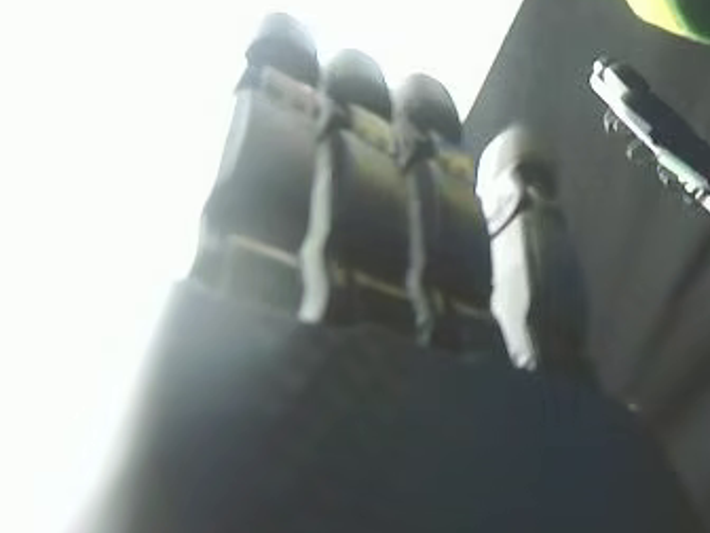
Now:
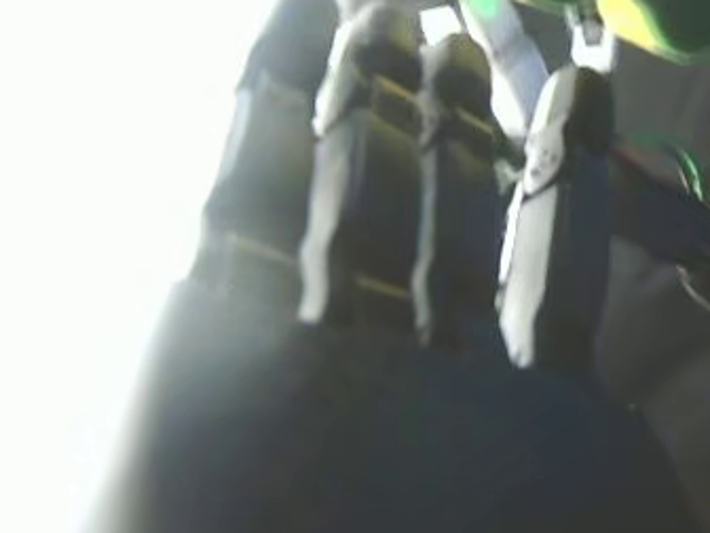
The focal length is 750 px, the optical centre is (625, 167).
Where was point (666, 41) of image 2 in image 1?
[688, 26]
